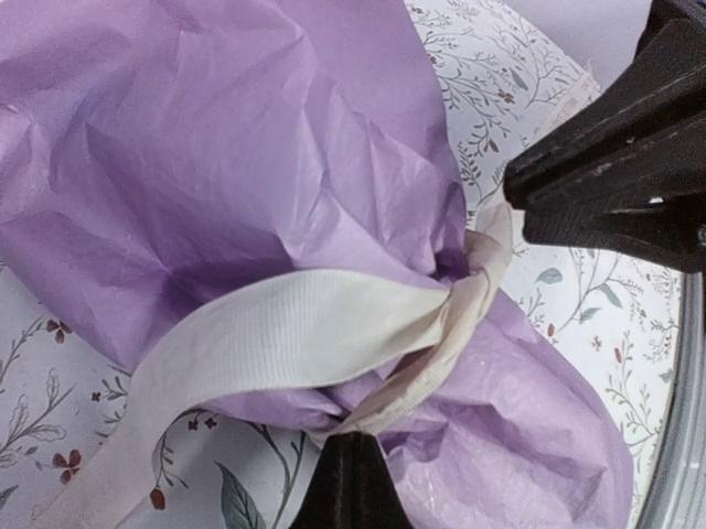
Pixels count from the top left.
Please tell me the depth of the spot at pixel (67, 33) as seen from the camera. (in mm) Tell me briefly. Depth: 68mm.
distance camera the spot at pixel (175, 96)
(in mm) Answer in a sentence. I'd estimate 79mm.
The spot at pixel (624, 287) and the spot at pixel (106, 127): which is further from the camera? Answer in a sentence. The spot at pixel (624, 287) is deeper.
